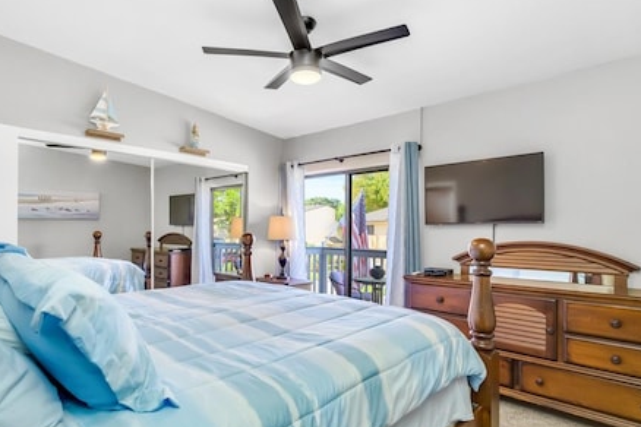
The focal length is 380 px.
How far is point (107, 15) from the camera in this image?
2.50 m

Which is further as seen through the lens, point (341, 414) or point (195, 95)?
point (195, 95)

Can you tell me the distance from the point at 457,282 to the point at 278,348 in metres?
2.10

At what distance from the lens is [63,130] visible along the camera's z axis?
120 inches

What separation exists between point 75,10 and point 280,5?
5.08ft

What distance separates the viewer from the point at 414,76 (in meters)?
3.31

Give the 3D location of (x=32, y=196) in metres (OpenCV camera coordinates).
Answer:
(-2.30, -0.13, 2.92)

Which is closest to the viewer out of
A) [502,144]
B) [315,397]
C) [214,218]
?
[315,397]

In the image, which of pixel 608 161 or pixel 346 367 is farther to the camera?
pixel 608 161

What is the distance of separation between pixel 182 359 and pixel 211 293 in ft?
4.12

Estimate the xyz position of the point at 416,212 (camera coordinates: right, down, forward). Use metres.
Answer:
(0.94, 0.00, 3.91)

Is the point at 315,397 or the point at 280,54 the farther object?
the point at 280,54

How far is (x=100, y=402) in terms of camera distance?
905 mm

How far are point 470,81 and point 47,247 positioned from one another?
3.78 metres

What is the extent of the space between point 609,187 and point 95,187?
4.16 metres

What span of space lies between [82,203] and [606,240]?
4223 mm

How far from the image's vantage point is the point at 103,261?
3.35 meters

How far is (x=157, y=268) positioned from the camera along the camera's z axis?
380 cm

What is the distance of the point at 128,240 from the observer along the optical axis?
3569 millimetres

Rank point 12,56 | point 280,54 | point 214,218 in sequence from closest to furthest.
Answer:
1. point 280,54
2. point 12,56
3. point 214,218

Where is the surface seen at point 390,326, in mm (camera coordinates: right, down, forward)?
(306, 513, 1751)

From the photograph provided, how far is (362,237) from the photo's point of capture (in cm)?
465

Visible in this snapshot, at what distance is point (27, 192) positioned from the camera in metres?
2.88
